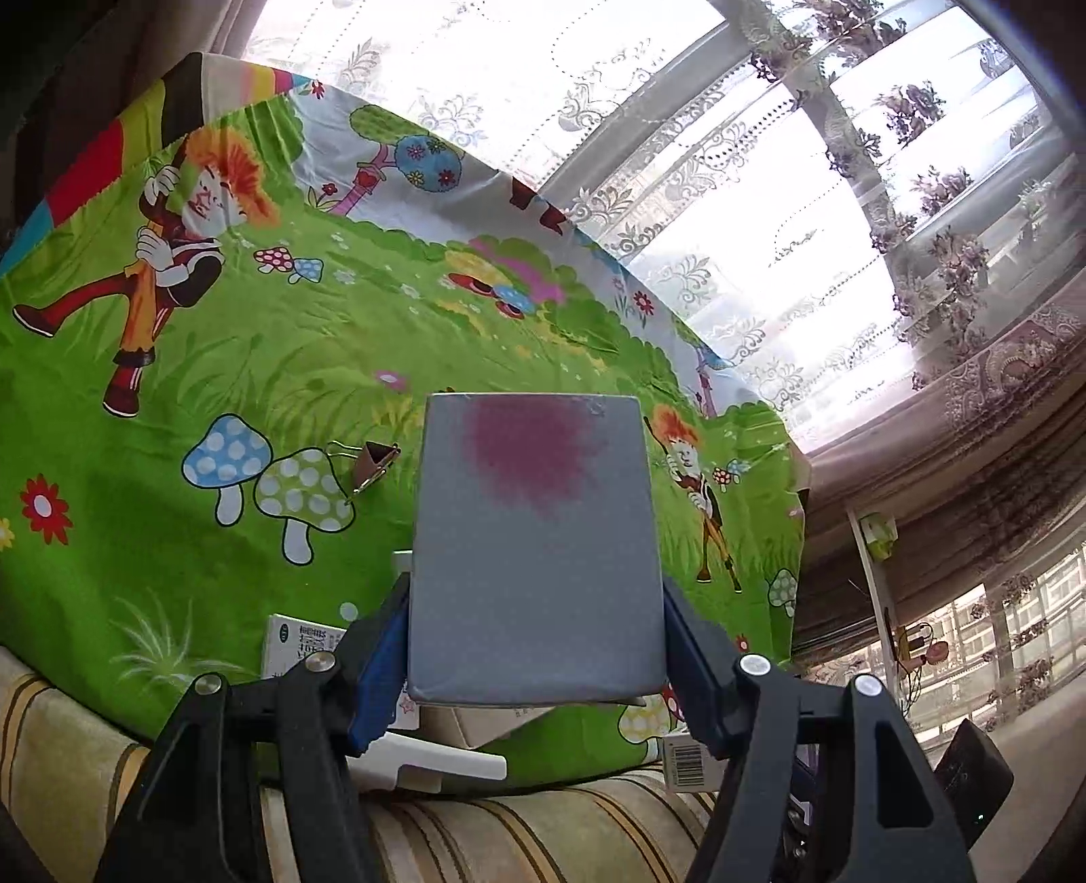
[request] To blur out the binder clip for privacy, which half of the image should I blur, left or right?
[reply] left
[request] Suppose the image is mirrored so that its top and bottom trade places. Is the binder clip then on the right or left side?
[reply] left
